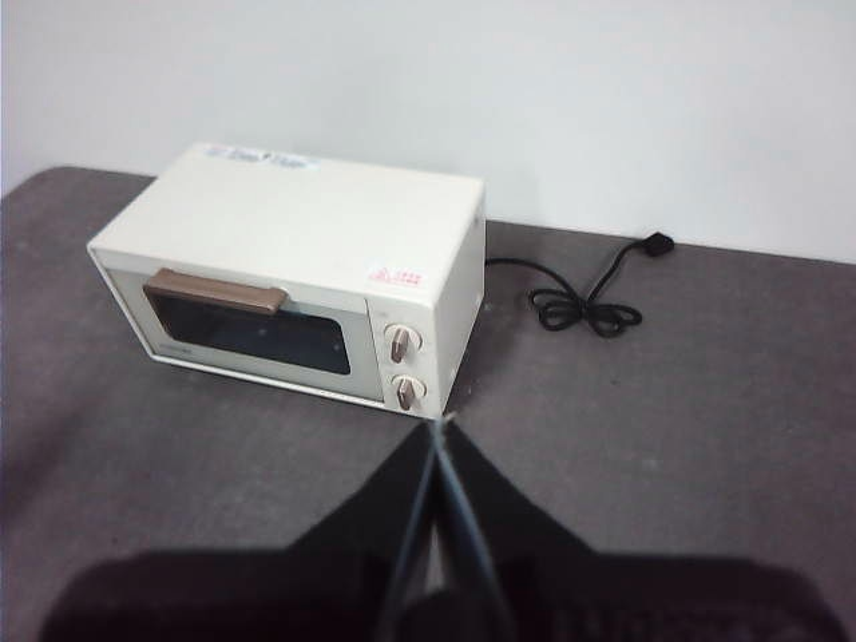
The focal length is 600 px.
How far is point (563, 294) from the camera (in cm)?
80.0
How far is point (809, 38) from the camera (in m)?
0.661
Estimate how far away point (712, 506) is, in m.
0.600
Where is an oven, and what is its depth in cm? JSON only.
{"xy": [286, 273], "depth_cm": 54.7}
